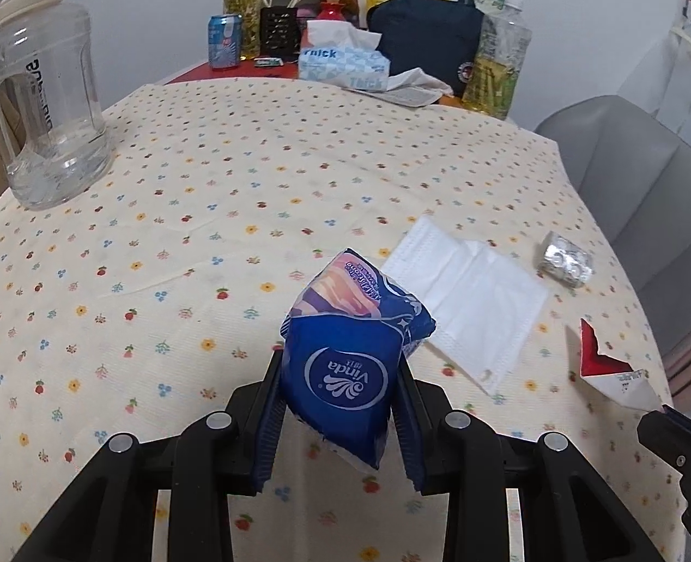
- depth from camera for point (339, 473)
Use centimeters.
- 12.7 centimeters.
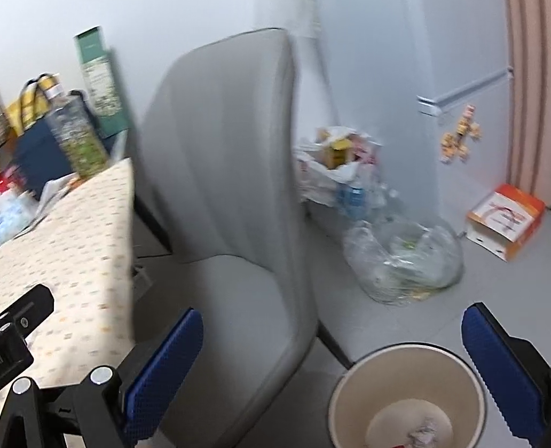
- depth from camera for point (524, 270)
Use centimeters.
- 88.5 centimeters.
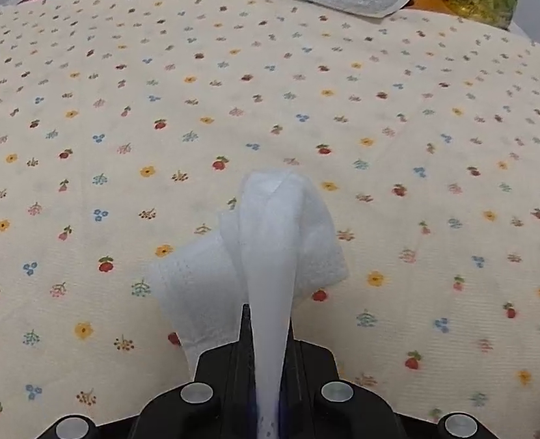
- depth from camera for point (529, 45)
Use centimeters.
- 33.5 centimeters.
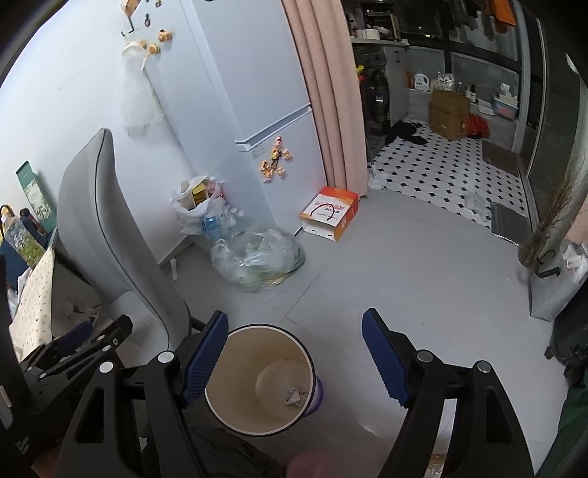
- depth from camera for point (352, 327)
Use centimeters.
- 82.1 centimeters.
